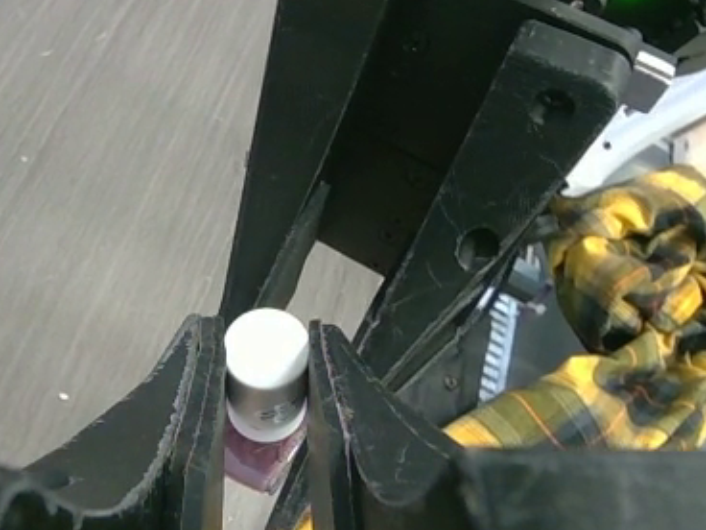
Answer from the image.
Using depth, how far is the surface at [438, 383] from the surface at [206, 173] in cm? Answer in a sentence.
The direct distance between the surface at [438, 383] and the surface at [206, 173] works out to 24.6 centimetres.

Compute the depth of the surface at [459, 121] in camera coordinates. Report lengths in cm. Answer in a sentence.
The range from the camera to the surface at [459, 121] is 17.2 centimetres.

Give me the range from the camera to the surface at [158, 56]. Report lengths in cm. Answer in a sentence.
The range from the camera to the surface at [158, 56] is 60.2 centimetres.

Is the surface at [37, 262] further away from the camera than the surface at [438, 383]? Reply YES or NO.
NO

Can you tell me whether the surface at [206, 173] or the surface at [154, 523] is closer to the camera? Answer in a sentence.
Checking the surface at [206, 173] against the surface at [154, 523], the one with less depth is the surface at [154, 523].

Compute the depth of the surface at [150, 313] in camera coordinates. Report lengths in cm. Answer in a sentence.
The scene depth at the surface at [150, 313] is 51.8 centimetres.

Any idea how far the surface at [154, 523] is from the surface at [150, 313] in cm? Answer in a sentence.
Going straight from the surface at [154, 523] to the surface at [150, 313] covers 48.7 centimetres.

I'd like to know the distance between the surface at [459, 121] and the surface at [37, 262]. Report lengths in cm. Answer in a sentence.
In the real scene, the surface at [459, 121] and the surface at [37, 262] are separated by 40.1 centimetres, point to point.

